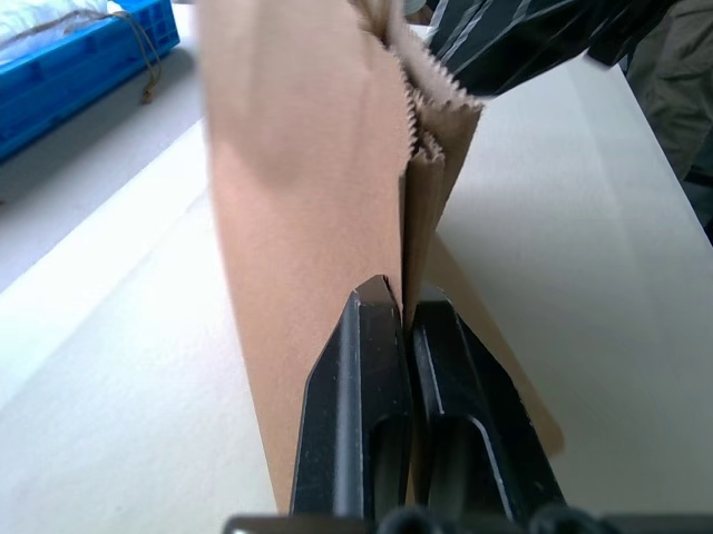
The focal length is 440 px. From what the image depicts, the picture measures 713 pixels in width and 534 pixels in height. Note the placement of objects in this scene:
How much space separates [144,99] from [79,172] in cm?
10.8

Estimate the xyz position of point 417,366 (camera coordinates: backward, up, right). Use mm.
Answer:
(-67, -15, 9)

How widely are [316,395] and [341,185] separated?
0.182 feet

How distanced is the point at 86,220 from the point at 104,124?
0.122 m

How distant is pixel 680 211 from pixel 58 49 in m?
0.447

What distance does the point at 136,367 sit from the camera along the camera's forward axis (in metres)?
0.191

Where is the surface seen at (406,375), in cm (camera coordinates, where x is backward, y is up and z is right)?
(-6.4, -1.5, 0.7)

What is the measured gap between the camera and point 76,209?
0.880 ft

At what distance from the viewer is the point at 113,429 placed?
17.1 centimetres

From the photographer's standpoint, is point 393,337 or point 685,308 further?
point 685,308

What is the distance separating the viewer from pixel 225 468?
0.162 m

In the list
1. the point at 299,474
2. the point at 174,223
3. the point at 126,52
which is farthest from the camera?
the point at 126,52

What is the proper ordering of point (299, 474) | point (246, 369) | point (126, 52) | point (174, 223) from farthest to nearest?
1. point (126, 52)
2. point (174, 223)
3. point (246, 369)
4. point (299, 474)

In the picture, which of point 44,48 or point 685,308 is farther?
point 44,48

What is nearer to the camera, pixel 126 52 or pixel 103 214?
pixel 103 214

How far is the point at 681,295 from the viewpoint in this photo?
23.3 cm

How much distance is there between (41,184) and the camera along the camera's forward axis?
0.286m

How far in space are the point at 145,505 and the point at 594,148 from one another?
367 mm

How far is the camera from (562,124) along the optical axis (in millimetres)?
371

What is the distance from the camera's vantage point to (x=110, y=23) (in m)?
0.360

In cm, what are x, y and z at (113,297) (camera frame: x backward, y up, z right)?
(-21.9, -1.4, -12.2)

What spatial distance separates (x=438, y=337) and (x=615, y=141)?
0.363 metres

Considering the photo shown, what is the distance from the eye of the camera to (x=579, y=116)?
0.382m
